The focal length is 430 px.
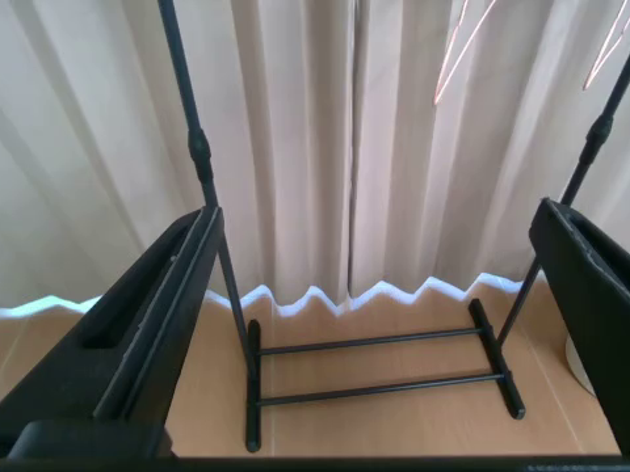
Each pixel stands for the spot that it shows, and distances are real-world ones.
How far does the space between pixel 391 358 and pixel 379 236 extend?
386 millimetres

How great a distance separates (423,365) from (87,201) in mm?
1080

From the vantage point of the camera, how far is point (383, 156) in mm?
1113

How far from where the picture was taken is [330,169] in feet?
3.63

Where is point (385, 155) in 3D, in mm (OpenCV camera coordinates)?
(182, -210, 1114)

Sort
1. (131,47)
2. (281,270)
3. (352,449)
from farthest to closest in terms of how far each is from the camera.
1. (281,270)
2. (352,449)
3. (131,47)

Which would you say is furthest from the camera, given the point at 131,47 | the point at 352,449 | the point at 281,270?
the point at 281,270

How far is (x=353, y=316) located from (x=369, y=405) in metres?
0.32

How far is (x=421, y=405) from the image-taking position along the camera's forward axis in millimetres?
1237

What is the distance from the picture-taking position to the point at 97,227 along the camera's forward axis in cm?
128.9

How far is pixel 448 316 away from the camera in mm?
1458

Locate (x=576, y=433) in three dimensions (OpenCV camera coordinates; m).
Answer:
(0.728, 0.552, 1.154)

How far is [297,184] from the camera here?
115.9cm

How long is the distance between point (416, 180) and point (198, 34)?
63.2 cm

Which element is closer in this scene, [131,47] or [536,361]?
[131,47]

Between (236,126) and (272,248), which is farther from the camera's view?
(272,248)

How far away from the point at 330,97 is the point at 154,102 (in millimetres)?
404

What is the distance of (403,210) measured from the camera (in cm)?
125.9

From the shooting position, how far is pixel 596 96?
101.2 centimetres

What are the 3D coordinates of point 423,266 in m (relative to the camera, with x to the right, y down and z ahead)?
(0.366, 0.103, 1.448)

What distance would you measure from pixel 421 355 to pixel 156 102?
3.392ft

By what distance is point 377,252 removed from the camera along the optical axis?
138.9 centimetres

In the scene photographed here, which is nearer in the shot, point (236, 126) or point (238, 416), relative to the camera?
point (236, 126)
